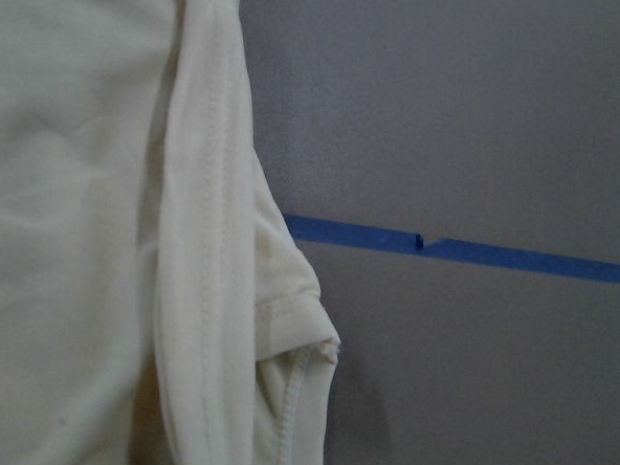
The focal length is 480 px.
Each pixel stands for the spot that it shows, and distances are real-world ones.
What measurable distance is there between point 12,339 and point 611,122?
31.3cm

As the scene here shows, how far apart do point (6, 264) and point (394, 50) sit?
0.632ft

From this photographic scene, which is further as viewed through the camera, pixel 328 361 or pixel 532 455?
pixel 532 455

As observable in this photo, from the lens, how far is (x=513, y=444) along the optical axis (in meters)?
0.200

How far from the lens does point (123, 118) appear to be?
0.592 feet

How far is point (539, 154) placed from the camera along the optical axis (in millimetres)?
254

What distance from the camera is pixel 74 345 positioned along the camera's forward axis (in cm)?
15.4

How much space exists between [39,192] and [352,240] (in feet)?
0.385

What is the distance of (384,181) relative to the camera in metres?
0.217

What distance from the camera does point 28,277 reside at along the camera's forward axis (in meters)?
0.155

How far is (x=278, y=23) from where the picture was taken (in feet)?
0.730

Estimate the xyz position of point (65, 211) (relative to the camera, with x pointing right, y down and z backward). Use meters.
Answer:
(-0.083, -0.007, -0.163)

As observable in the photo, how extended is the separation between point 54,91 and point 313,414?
0.149m

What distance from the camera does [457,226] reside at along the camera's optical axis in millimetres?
223

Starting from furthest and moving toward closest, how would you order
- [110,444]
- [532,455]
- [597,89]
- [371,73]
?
[597,89], [371,73], [532,455], [110,444]

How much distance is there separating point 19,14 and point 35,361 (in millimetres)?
129

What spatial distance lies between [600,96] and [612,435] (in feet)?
0.611

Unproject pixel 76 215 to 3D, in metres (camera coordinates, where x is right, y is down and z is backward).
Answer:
(-0.079, -0.006, -0.164)

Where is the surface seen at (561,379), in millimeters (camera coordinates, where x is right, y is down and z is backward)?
(112, 66, -217)

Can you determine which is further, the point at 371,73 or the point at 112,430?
the point at 371,73

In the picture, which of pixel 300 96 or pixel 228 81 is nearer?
pixel 228 81

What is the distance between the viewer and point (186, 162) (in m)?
0.177

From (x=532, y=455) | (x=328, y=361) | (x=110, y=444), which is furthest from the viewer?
(x=532, y=455)
